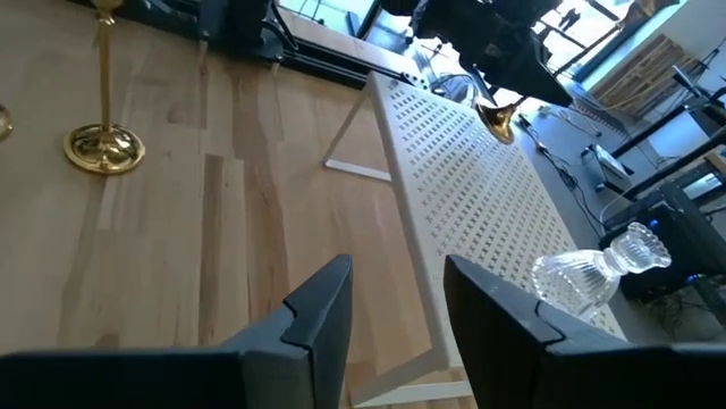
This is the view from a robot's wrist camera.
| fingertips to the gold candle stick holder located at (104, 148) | 38.9 cm. |
